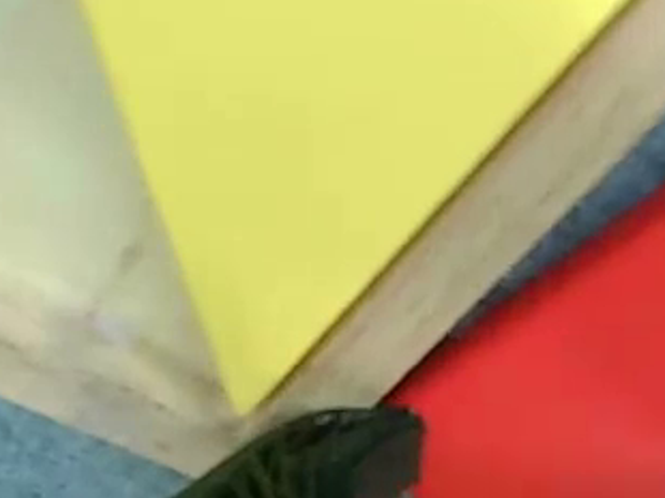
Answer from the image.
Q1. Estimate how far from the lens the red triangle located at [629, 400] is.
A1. 0.112 metres

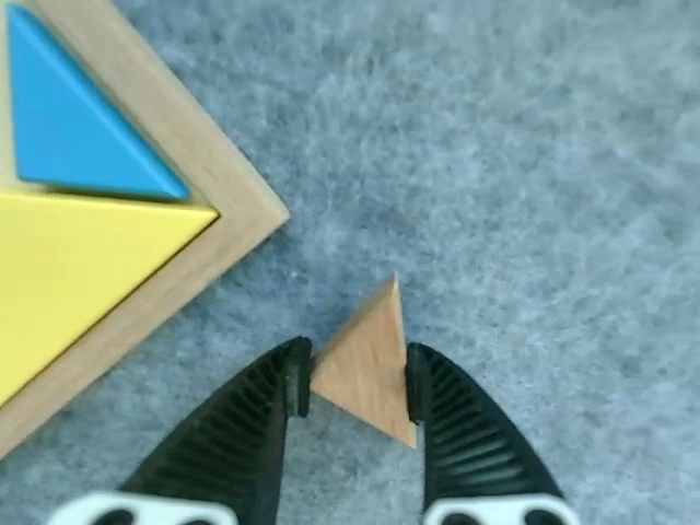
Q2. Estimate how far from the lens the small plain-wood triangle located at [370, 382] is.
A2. 0.112 metres

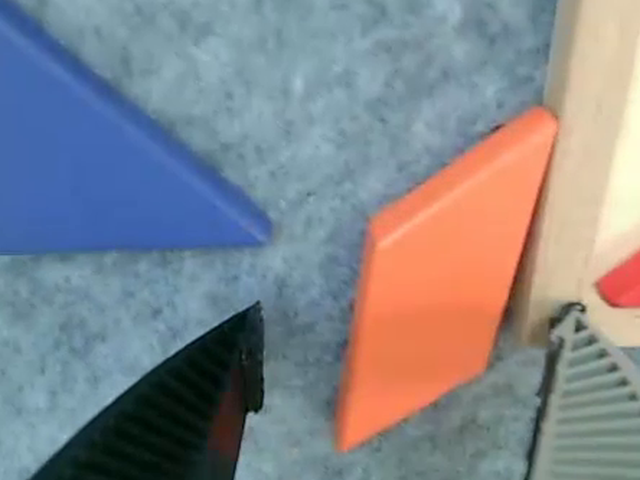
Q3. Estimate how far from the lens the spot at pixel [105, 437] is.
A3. 0.090 metres

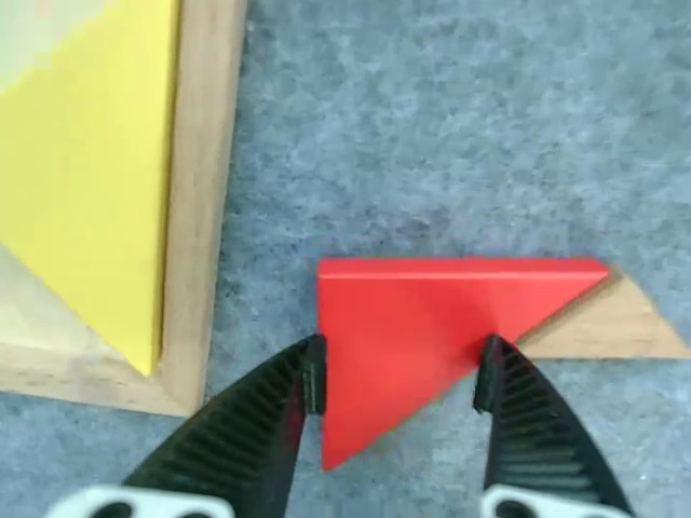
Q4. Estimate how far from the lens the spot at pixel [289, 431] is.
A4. 0.098 metres

